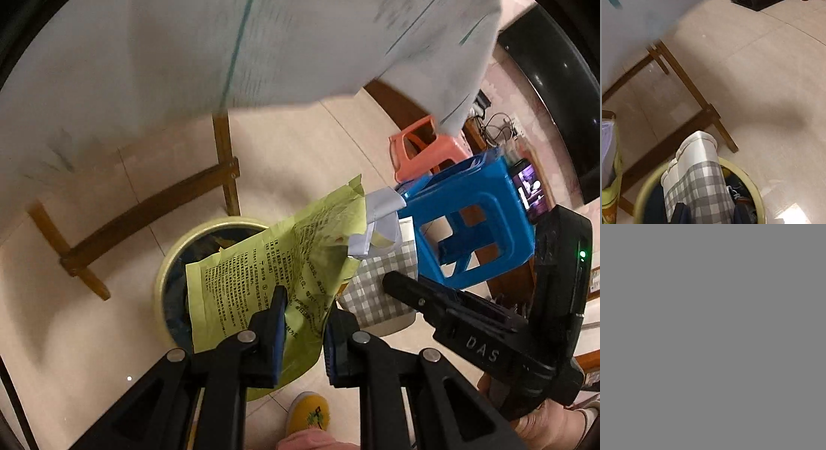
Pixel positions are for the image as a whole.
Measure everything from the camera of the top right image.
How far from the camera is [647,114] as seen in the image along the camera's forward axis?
0.780 metres

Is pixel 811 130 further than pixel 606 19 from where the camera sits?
Yes

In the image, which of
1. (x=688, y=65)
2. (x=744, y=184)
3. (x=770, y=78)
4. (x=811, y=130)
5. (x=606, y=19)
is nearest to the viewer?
(x=606, y=19)

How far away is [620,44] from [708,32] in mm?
878

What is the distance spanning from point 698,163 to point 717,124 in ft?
1.305

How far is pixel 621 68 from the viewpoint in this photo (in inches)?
6.54

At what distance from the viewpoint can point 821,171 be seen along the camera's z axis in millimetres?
463

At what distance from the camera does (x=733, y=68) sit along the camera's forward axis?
2.489 feet

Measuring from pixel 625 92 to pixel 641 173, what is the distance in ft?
1.902

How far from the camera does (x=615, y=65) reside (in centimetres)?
16.1

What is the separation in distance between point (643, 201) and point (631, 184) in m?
0.180

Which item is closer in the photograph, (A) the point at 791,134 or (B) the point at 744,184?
(B) the point at 744,184

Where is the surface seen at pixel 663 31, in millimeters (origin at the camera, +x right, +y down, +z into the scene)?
(-47, -79, 173)

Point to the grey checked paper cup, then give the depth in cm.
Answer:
(699, 200), 10.1 cm

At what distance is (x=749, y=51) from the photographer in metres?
0.786

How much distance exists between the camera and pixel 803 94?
60.6 centimetres

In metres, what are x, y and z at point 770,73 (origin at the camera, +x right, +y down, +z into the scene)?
(0.203, -0.147, 0.693)

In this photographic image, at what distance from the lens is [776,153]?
1.746ft
